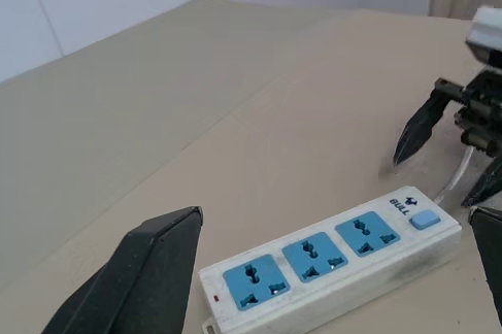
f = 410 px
Does a 0.04 m opening suffice to grasp the strip across its width?
Nope.
